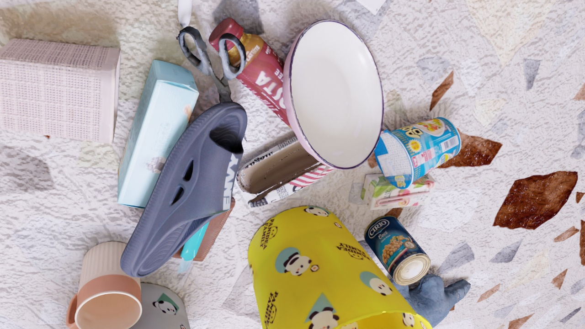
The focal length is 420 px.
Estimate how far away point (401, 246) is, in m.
0.725
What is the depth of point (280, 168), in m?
0.588
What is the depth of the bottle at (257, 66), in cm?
53.8
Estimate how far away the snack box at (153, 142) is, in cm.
52.1
